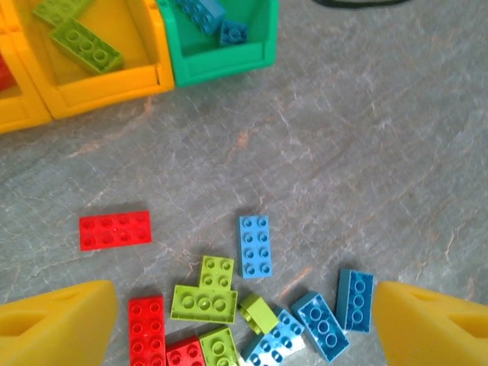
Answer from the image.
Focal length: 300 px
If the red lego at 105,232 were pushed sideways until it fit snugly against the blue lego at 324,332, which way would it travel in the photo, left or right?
right
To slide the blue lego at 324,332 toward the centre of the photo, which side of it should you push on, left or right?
right
